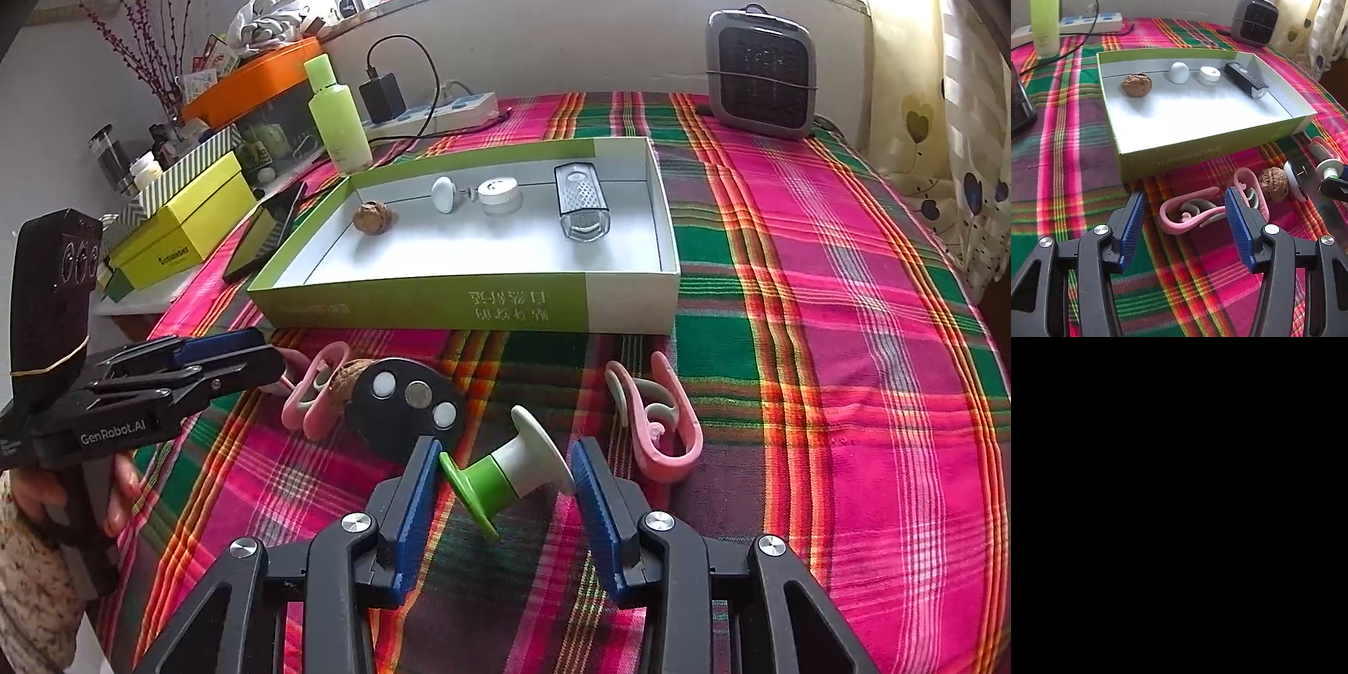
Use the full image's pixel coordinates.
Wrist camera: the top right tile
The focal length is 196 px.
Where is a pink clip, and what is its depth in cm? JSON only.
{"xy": [1187, 221], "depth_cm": 11.8}
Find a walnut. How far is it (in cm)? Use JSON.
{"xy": [1137, 85], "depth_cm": 18.3}
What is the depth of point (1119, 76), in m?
0.219
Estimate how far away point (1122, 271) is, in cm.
6.2
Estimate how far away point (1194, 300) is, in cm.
9.2
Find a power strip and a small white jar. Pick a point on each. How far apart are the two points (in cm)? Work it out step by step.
Power strip: pixel (1074, 26), depth ≈ 28.4 cm
Small white jar: pixel (1210, 75), depth ≈ 22.9 cm
Difference in the image plane ≈ 28.2 cm
Depth difference = 28.4 − 22.9 = 5.5 cm
Total distance = √(difference in the image plane² + depth difference²) = √(28.2² + 5.5²) = 28.7 cm
